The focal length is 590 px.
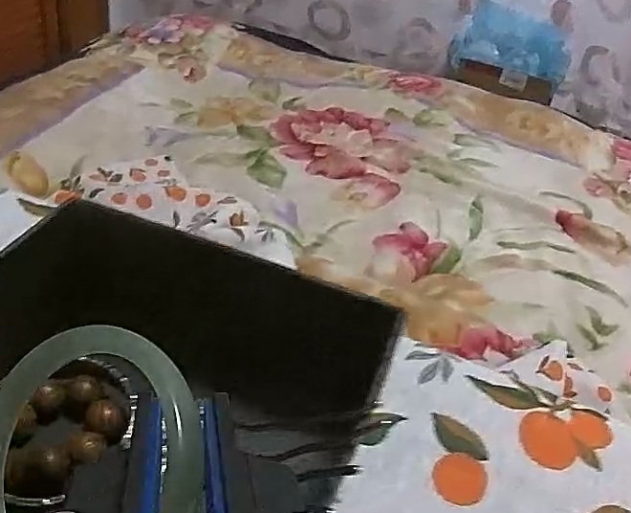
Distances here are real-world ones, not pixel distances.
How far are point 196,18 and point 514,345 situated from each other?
1096 mm

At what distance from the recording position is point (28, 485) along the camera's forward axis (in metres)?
0.153

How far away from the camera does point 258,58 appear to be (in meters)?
1.277

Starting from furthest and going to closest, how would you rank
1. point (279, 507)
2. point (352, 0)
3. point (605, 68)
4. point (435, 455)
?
point (352, 0), point (605, 68), point (435, 455), point (279, 507)

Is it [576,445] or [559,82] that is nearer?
[576,445]

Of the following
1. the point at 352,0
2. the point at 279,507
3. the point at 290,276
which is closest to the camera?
the point at 279,507

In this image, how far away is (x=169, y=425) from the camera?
0.372 ft

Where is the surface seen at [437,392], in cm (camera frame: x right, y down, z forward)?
(5.0, 5.3, 22.6)

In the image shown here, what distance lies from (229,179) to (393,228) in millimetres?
253

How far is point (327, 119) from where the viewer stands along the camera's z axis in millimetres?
1095

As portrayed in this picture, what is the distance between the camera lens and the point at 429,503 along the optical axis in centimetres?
18.9

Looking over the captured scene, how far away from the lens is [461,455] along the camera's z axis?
0.206 m

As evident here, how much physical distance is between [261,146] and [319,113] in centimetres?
19.8

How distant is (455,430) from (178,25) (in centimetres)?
129.9

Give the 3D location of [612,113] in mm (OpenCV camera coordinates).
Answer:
(1024, -468, 1770)

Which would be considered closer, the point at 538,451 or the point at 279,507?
the point at 279,507

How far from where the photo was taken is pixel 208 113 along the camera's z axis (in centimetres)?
106.1

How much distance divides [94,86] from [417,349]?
950 millimetres

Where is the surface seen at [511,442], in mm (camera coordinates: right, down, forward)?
(78, 69, 211)

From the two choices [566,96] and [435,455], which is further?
[566,96]

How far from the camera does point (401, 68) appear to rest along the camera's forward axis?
1982 mm

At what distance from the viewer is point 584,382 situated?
23.78 inches

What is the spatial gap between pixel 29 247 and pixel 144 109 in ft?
2.922
